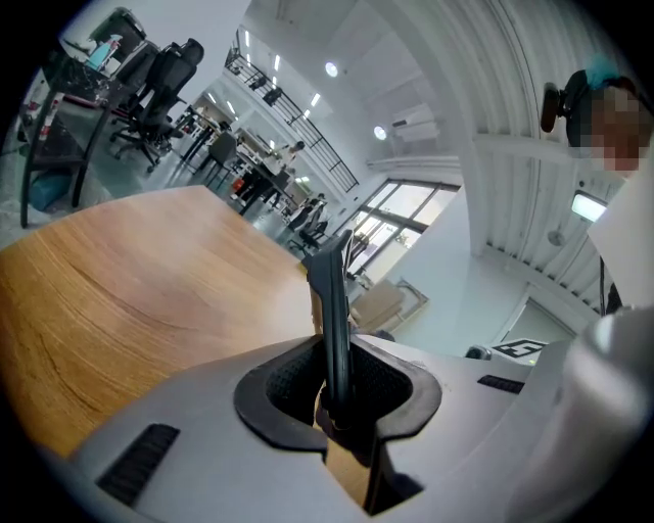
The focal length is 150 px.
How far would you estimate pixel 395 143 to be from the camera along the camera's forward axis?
4.851 metres

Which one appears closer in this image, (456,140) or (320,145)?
(456,140)

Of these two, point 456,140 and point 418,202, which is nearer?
point 456,140

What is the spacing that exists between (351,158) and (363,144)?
826 millimetres

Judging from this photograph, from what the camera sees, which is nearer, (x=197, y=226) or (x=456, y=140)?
(x=197, y=226)

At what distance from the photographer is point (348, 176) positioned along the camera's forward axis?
6224mm

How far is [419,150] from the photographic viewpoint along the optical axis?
4358 millimetres

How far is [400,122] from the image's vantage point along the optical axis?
3.475 metres

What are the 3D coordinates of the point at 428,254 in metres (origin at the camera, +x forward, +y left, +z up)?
(2.886, -2.000, 0.072)

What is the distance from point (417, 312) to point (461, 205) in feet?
9.010

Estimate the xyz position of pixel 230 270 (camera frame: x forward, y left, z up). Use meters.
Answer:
(0.351, 0.257, -0.030)

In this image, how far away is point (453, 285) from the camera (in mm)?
2263

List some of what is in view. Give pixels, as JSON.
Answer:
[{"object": "calculator", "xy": [332, 305]}]

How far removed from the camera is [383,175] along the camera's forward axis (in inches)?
238.50

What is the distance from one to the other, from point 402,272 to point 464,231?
62.62 inches

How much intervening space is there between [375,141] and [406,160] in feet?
6.215

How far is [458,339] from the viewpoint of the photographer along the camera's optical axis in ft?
5.825

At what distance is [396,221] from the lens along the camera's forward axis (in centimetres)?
441.3
